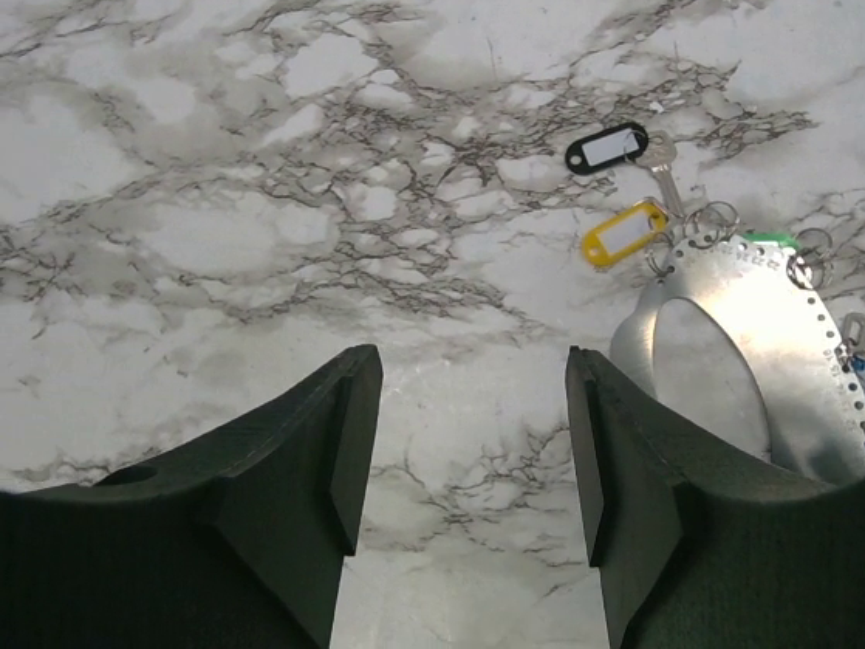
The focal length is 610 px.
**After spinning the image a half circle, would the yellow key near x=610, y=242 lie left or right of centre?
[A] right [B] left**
B

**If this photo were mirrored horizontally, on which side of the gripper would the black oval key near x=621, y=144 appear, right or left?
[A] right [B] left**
B

